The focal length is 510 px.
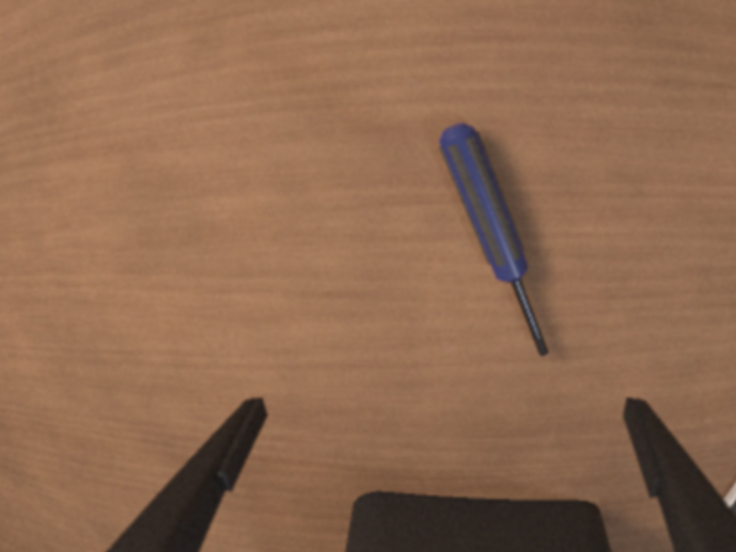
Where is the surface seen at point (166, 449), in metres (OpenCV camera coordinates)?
(-0.123, 0.101, 0.279)

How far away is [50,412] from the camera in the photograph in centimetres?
28.7

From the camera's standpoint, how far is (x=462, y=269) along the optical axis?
0.664 feet

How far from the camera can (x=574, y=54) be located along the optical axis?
0.160 m

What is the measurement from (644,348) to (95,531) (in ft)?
1.378

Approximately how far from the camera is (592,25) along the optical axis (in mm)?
154

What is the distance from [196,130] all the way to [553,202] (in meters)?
0.144

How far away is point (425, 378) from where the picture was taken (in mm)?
228

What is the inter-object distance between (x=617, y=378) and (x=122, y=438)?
0.929 ft

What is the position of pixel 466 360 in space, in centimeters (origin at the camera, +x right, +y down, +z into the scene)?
(4.3, 3.8, 22.1)

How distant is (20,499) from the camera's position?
35.4cm

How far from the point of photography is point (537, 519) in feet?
0.799

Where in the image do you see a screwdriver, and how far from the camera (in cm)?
[489,214], 17.6 cm

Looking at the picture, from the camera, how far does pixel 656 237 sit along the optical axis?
0.601 feet
